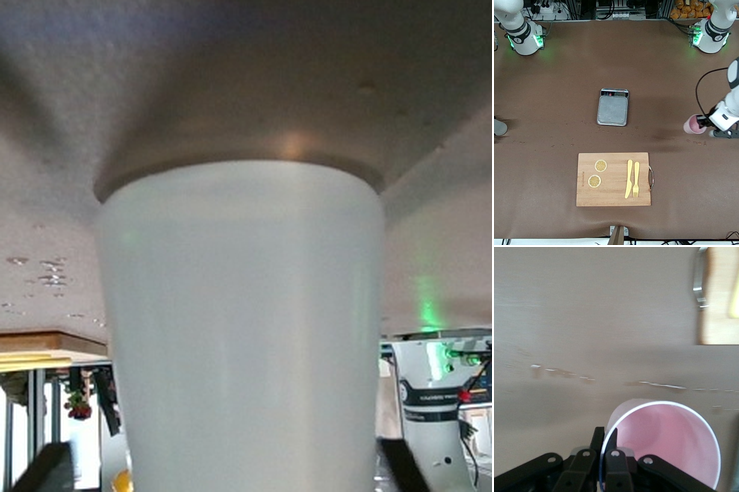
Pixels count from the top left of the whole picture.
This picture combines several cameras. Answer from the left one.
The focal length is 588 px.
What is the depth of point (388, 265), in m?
0.275
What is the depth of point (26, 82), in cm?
8.1
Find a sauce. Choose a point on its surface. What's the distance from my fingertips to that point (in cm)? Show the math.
Where the fingertips would meet: at (228, 453), depth ≈ 16.4 cm
Sauce: at (241, 359), depth ≈ 11.8 cm
Ahead = object depth − fingertip depth = 11.8 − 16.4 = -4.6 cm
Right of the fingertips ≈ 0.6 cm
Down from the fingertips ≈ -3.6 cm
Total distance = √(ahead² + right² + down²) = √((-4.6)² + 0.6² + (-3.6)²) = 5.9 cm
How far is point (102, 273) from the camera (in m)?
0.139
